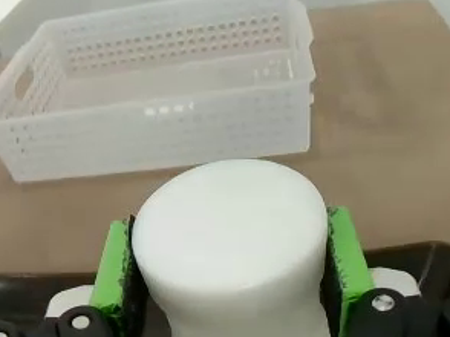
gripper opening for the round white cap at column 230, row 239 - 0.048 m
